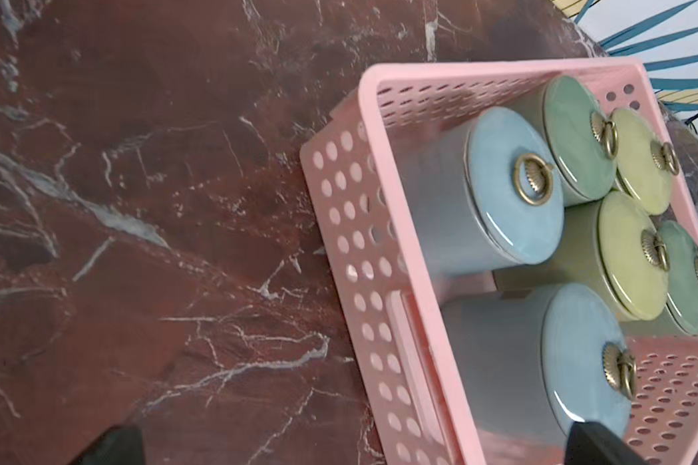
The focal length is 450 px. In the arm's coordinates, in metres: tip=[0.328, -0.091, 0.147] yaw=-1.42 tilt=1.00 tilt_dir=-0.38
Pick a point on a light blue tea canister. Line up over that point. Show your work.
Light blue tea canister: pixel (481, 188)
Spot straight below the gripper: (166, 400)
Gap right in the image ≈ 0.107 m
Gap up in the image ≈ 0.088 m
Image right, in the arm's axes = (cos(yaw), sin(yaw)) = (cos(-1.42), sin(-1.42)) = (0.150, -0.989)
Image up, in the arm's axes = (-sin(yaw), cos(yaw)) = (0.989, 0.150)
Move = gap right * image right + gap up * image up = 0.107 * (0.150, -0.989) + 0.088 * (0.989, 0.150) = (0.103, -0.093) m
Target = tip + move = (0.328, -0.091) + (0.103, -0.093) = (0.431, -0.184) m
Length of the move = sqrt(0.103^2 + (-0.093)^2) = 0.139 m
Lined up before moving (within 0.02 m)? 0.139 >= 0.02, so no
